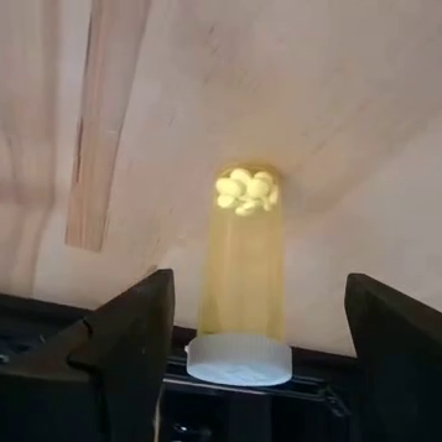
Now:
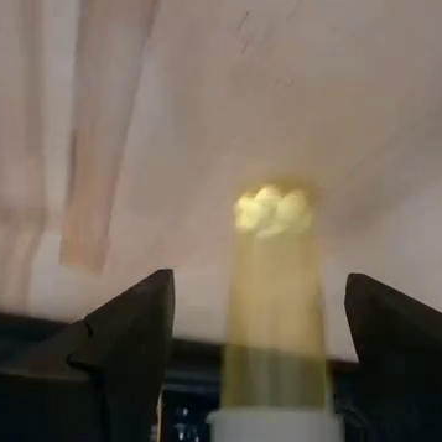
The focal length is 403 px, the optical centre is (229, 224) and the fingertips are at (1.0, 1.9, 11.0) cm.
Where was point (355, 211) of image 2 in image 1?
[314, 193]
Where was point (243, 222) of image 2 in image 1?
[219, 203]
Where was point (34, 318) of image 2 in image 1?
[37, 299]
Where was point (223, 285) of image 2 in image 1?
[202, 264]
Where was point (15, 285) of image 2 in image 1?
[23, 265]
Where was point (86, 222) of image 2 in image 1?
[88, 204]
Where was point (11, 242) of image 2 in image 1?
[23, 222]
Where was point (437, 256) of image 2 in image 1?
[391, 239]
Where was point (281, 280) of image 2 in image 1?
[251, 261]
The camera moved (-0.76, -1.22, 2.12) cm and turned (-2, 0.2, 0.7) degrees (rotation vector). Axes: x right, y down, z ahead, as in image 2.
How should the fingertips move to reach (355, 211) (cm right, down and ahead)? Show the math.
Match in image 1: (314, 193)
Lens distortion: small
With the camera's turn undone = (314, 193) rotated by (2, -0.2, -0.7) degrees = (312, 178)
Shift in x = 312 - 355 = -43 px
Pixels from centre = 312 - 229 = 83 px
Depth = (focal length · move right - pixels from centre · move ahead) / shift = (403 · (-0.76) - 83 · 2.12) / (-43) = (-306.28 - 175.96) / (-43) = -482.24 / (-43) = 11.2 cm
Right of the camera = (x - centre x) · depth / focal length = (355 - 229) · 11.2 / 403 = 3.5 cm
Down from the camera = (y - centre y) · depth / focal length = (211 - 224) · 11.2 / 403 = -0.4 cm
Offset = (right, down, depth) - fingertips = (3.5, -0.4, 11.2) - (1.0, 1.9, 11.0) = (2.5, -2.3, 0.2) cm
Between the fingers? no
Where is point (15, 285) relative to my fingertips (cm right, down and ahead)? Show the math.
Match in image 1: (23, 265)
Lens distortion: small
With the camera's turn undone = (23, 265) rotated by (2, -0.2, -0.7) degrees = (22, 253)
Shift in y = 253 - 285 = -32 px
Pixels from centre = 253 - 224 = 29 px
Depth = (focal length · move down - pixels from centre · move ahead) / shift = (403 · (-1.22) - 29 · 2.12) / (-32) = (-491.66 - 61.48) / (-32) = -553.14 / (-32) = 17.3 cm
Right of the camera = (x - centre x) · depth / focal length = (15 - 229) · 17.3 / 403 = -9.2 cm
Down from the camera = (y - centre y) · depth / focal length = (285 - 224) · 17.3 / 403 = 2.6 cm
Offset = (right, down, depth) - fingertips = (-9.2, 2.6, 17.3) - (1.0, 1.9, 11.0) = (-10.2, 0.7, 6.3) cm
Between the fingers? no
